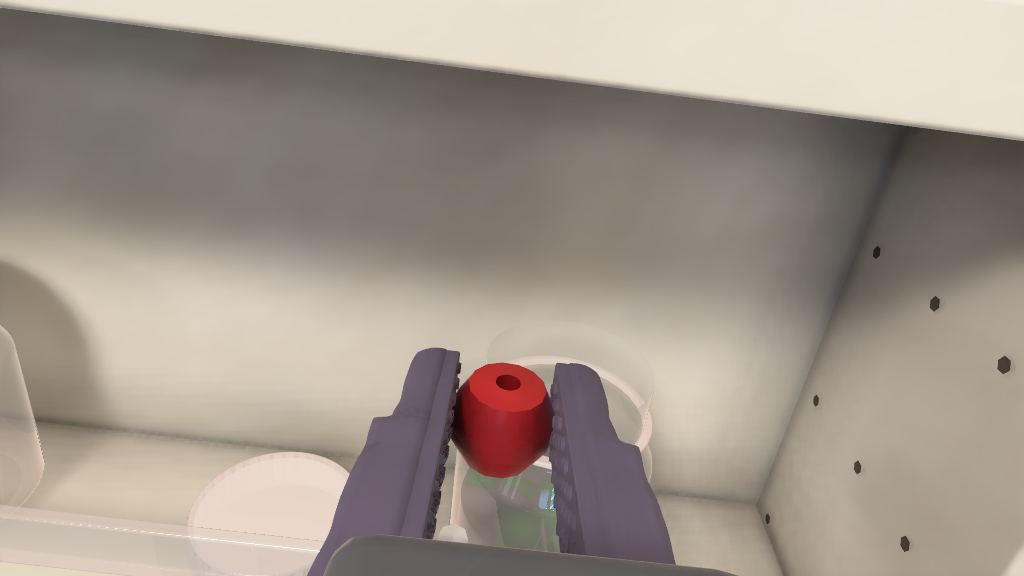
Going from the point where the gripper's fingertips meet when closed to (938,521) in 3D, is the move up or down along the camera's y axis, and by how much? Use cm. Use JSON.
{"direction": "down", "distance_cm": 4.0}

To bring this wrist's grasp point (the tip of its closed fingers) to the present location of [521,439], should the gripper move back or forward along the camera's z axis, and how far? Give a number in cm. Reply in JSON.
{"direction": "back", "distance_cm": 2.3}

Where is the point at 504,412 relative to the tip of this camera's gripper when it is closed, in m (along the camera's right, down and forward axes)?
(0.000, 0.002, -0.024)

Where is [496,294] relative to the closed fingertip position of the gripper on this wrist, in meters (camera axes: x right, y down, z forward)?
(-0.004, -0.022, 0.089)

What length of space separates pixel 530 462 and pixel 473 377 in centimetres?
2.3

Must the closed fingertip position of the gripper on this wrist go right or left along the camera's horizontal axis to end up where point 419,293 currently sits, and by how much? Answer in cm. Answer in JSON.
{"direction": "left", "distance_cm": 3.4}

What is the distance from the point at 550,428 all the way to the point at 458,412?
21 millimetres

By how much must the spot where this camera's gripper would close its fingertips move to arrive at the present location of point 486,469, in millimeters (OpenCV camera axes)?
(-4, 16, -18)

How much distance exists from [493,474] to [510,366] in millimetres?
25

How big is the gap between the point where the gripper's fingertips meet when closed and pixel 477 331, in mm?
98

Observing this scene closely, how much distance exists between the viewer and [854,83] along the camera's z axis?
11.0 centimetres

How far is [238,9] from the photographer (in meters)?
0.108

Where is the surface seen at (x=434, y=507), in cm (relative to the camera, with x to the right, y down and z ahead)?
(-1.3, 3.7, 10.9)

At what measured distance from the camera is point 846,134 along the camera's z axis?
0.732ft

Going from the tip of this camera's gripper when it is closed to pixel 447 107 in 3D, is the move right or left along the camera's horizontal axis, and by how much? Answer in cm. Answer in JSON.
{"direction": "left", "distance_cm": 2.0}

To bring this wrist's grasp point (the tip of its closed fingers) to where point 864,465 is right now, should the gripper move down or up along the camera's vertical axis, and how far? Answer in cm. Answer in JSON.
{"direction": "down", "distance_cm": 3.5}

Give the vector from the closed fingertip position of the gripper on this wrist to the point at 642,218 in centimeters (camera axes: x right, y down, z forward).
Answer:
(4.9, -5.0, 7.3)

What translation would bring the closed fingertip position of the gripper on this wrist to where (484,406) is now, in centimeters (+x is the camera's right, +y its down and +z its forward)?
(-0.4, 0.1, -2.3)

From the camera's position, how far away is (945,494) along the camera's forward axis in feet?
0.595

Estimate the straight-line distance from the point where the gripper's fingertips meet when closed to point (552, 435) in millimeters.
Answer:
23
